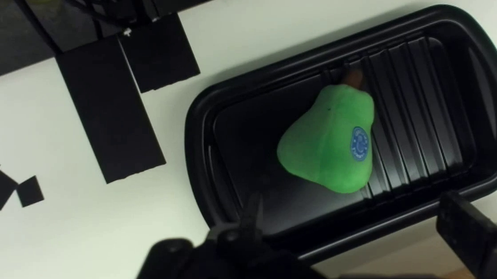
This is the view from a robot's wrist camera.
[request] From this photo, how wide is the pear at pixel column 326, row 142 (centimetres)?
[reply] 7.5cm
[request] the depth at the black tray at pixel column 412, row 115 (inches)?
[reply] 10.7in
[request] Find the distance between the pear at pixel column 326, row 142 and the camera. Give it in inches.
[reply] 8.3in
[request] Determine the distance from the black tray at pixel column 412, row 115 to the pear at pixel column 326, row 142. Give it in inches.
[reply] 4.1in
